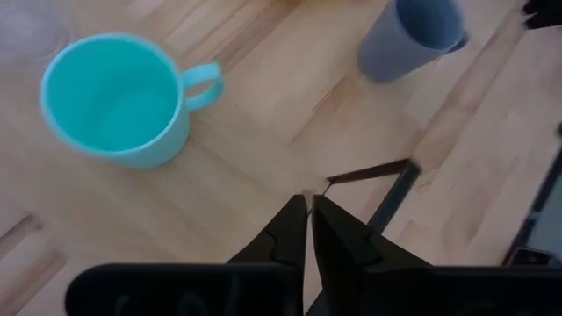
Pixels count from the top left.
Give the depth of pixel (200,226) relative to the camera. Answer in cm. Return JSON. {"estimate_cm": 27.7}
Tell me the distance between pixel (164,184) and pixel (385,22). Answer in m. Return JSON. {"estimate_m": 0.294}
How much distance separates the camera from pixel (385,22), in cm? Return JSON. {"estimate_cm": 31.7}
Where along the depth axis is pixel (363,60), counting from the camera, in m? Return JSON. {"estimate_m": 0.382}
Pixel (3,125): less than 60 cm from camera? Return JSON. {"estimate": true}
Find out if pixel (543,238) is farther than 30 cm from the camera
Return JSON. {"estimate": true}
